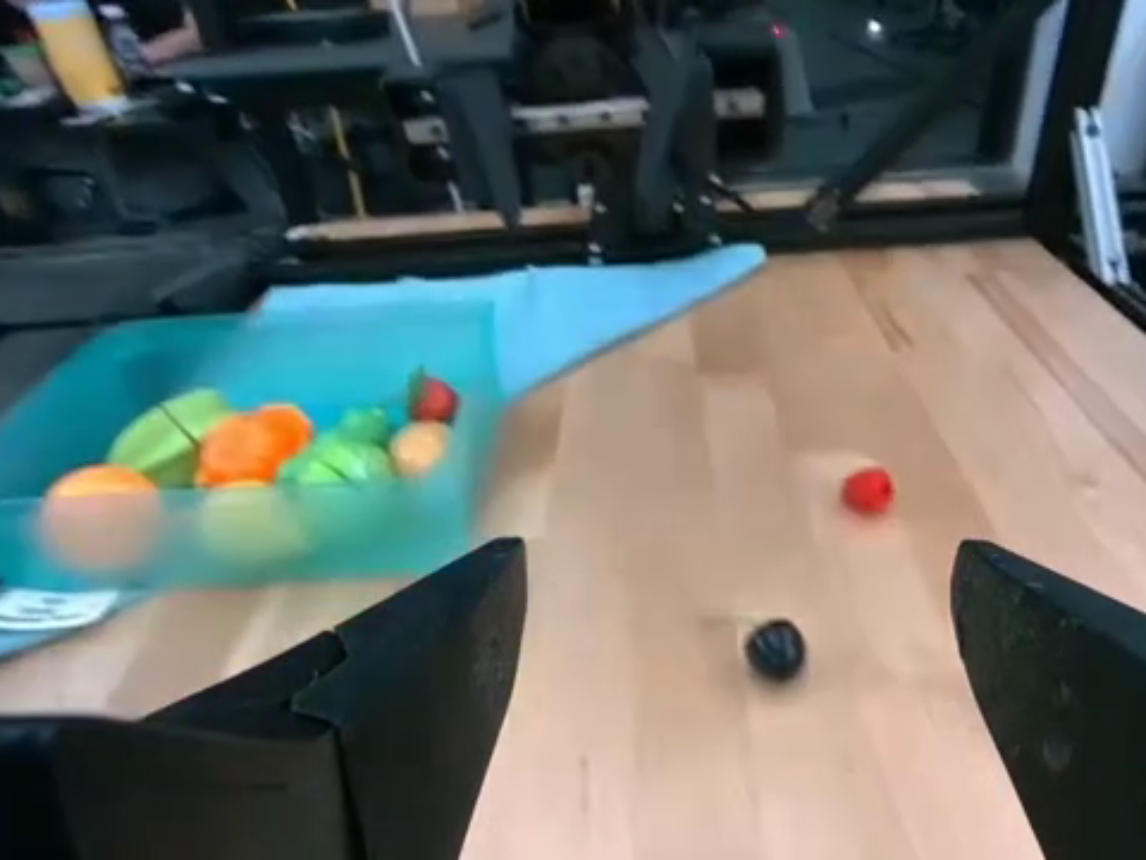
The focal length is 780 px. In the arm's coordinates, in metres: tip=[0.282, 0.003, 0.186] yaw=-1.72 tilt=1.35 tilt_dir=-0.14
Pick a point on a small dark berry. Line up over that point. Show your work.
Small dark berry: pixel (774, 643)
Going straight down, the gripper lands: below the image
Error right in the image ≈ 0.025 m
Error up in the image ≈ 0.140 m
Image right, in the arm's axes = (cos(yaw), sin(yaw)) = (cos(-1.72), sin(-1.72)) = (-0.149, -0.989)
Image up, in the arm's axes = (-sin(yaw), cos(yaw)) = (0.989, -0.149)
Move = error right · image right + error up · image up = 0.025 · (-0.149, -0.989) + 0.140 · (0.989, -0.149) = (0.135, -0.046) m
Target = tip + move = (0.282, 0.003) + (0.135, -0.046) = (0.417, -0.043) m
Distance to move = √(0.135² + (-0.046)²) = 0.143 m
Already lined up (within 0.02 m)? 0.143 ≥ 0.02, so no
